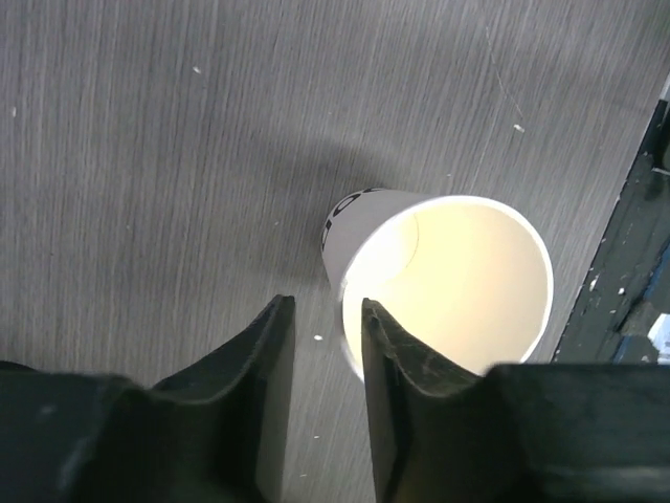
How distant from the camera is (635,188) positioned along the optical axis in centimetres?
29.0

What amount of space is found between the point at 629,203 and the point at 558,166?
0.230ft

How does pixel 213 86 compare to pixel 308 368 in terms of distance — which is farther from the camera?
pixel 308 368

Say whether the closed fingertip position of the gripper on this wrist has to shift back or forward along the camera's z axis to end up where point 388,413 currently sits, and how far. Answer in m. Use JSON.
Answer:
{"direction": "back", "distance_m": 0.076}

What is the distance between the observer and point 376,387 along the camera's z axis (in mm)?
96

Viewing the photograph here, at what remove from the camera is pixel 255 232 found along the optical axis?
244 millimetres

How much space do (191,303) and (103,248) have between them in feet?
0.19

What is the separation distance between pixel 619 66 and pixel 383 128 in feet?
0.53

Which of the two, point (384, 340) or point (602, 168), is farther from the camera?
point (602, 168)

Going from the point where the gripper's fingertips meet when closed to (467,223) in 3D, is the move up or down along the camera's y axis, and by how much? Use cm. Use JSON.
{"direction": "up", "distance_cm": 3.2}

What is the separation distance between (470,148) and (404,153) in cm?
4.3

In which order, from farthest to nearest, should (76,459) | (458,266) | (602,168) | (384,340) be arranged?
1. (602,168)
2. (458,266)
3. (384,340)
4. (76,459)

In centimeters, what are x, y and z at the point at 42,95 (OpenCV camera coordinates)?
(-14.5, -7.8, 20.1)

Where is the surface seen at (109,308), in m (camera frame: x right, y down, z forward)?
(-0.132, 0.032, 0.238)

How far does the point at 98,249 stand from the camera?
0.23m

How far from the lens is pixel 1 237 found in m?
0.22

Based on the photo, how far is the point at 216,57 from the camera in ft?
0.70

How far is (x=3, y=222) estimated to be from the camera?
21.4 cm

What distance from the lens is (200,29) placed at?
8.15 inches

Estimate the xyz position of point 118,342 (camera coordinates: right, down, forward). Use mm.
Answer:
(-131, 53, 245)

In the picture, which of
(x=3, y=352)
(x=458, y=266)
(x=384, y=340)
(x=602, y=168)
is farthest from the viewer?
(x=602, y=168)

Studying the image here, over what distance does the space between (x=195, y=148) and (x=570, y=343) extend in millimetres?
306

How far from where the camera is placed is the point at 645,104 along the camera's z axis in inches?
10.69

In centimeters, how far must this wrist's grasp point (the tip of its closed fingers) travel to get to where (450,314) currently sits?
8.3

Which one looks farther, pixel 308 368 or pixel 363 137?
pixel 308 368

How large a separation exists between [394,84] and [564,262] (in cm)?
17.9

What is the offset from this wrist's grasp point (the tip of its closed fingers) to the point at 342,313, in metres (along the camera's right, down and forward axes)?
(0.006, 0.003, -0.004)
